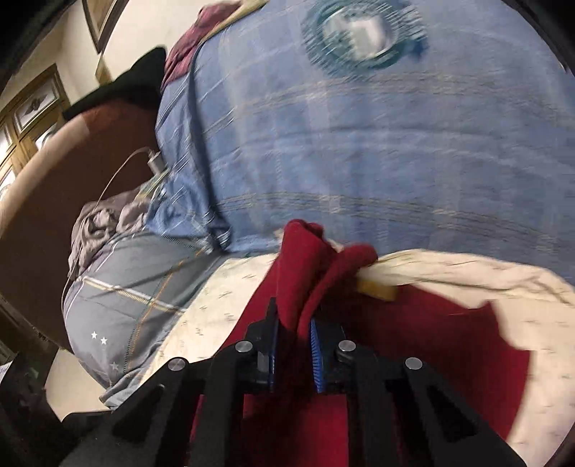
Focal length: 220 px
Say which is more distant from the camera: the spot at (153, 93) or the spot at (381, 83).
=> The spot at (153, 93).
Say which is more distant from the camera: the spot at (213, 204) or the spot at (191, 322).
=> The spot at (213, 204).
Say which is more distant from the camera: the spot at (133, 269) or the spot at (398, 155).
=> The spot at (133, 269).
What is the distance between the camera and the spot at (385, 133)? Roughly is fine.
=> Approximately 0.23 meters.
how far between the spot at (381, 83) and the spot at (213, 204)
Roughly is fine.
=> Approximately 0.38 meters.
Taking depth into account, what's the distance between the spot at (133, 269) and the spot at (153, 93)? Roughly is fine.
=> Approximately 0.53 meters.
